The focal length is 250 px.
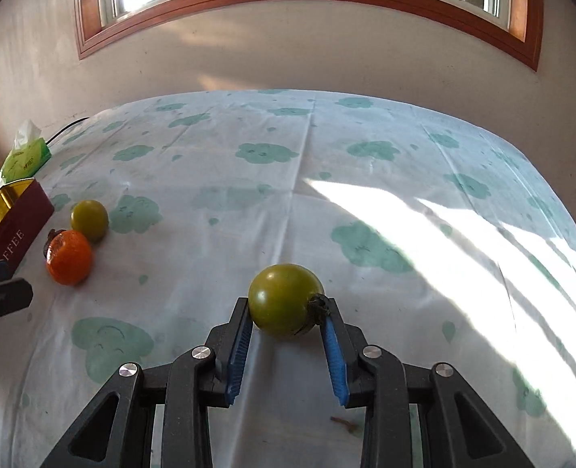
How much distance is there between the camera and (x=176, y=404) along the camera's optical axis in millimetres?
48

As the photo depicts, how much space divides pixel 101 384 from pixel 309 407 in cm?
12.0

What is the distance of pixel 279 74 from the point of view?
56.4 cm

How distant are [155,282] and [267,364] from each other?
0.296 feet

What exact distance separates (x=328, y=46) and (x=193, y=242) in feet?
1.95

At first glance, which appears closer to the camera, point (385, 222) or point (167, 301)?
point (167, 301)

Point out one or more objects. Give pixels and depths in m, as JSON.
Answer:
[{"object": "cloud-printed white tablecloth", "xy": [327, 193], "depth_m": 0.203}, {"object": "round green tomato", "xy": [285, 305], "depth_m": 0.099}]

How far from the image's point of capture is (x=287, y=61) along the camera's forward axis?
53.6 centimetres

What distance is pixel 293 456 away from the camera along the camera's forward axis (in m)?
0.08

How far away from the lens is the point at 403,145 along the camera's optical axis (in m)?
0.27

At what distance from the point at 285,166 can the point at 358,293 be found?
142 mm

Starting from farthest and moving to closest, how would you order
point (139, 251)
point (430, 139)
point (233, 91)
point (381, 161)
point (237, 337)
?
1. point (233, 91)
2. point (430, 139)
3. point (381, 161)
4. point (139, 251)
5. point (237, 337)

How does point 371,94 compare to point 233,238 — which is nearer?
point 233,238

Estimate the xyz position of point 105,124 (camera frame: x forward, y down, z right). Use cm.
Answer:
(38.8, -23.8, -38.7)

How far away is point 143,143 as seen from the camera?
0.956 ft

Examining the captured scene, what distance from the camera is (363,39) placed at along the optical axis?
0.45m

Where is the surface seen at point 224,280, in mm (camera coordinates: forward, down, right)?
(147, 28, -39)

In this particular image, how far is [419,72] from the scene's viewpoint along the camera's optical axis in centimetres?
47.0
